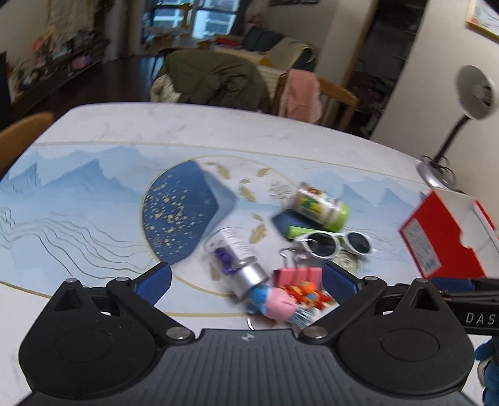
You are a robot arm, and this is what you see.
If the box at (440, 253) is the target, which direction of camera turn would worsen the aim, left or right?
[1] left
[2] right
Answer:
[1]
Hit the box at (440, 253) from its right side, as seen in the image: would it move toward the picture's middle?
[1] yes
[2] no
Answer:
[1]
